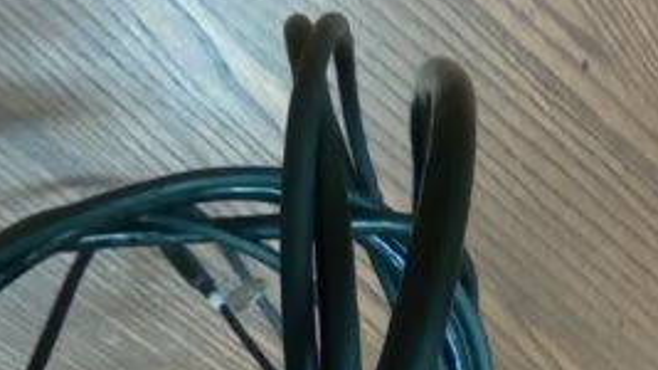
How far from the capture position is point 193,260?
12.56 inches

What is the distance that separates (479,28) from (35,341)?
0.224m

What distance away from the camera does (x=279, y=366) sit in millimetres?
344

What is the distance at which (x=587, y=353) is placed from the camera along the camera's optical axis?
417mm

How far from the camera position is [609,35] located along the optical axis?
38.6 centimetres

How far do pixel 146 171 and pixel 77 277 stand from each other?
48mm

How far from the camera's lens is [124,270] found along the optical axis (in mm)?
310

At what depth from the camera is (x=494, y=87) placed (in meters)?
0.365

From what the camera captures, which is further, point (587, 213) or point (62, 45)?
point (587, 213)

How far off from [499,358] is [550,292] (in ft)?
0.140

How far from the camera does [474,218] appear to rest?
0.373m

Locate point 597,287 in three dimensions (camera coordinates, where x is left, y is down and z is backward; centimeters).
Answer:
(-14.0, 5.4, -41.2)

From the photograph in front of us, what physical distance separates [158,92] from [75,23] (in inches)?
1.45

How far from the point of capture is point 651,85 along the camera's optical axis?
40.2cm

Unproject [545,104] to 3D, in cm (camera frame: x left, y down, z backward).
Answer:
(-10.1, -3.6, -37.9)

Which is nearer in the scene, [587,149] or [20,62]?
[20,62]

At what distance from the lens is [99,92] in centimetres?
29.7

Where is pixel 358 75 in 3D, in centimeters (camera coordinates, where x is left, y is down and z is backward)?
(-1.2, -4.4, -33.4)

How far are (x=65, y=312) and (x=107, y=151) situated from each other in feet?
0.207

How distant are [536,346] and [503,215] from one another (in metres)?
0.075
